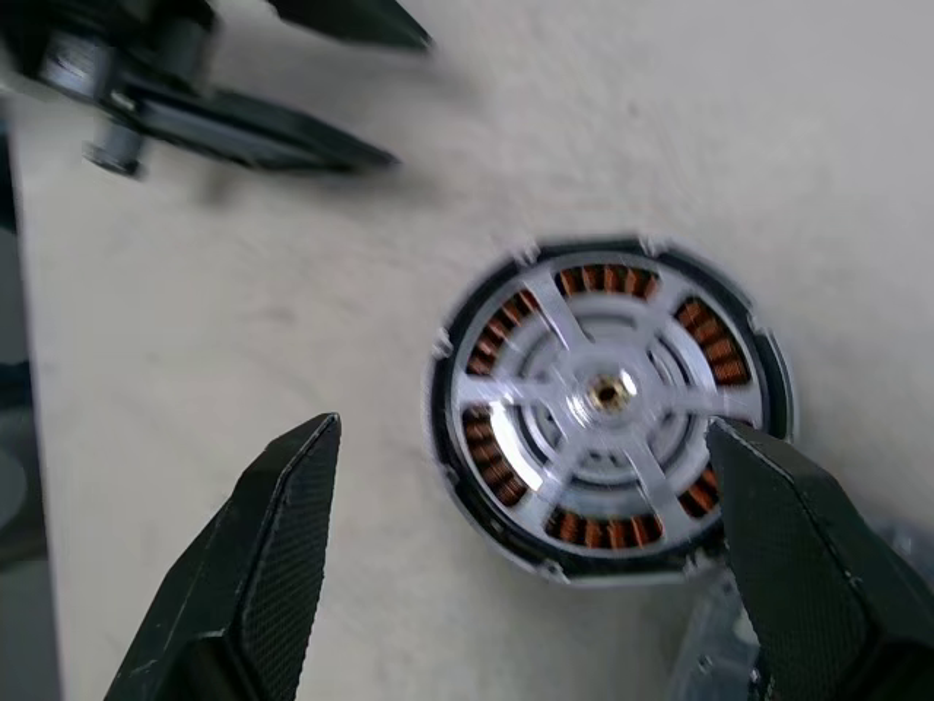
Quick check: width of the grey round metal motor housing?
The grey round metal motor housing has a width of 3.2 inches.
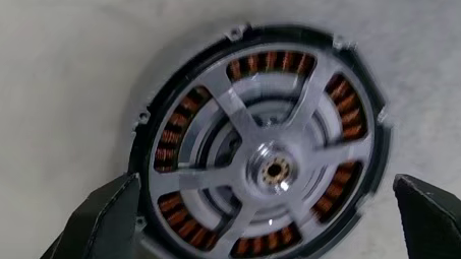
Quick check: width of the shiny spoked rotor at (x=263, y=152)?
The shiny spoked rotor at (x=263, y=152) has a width of 3.0 inches.
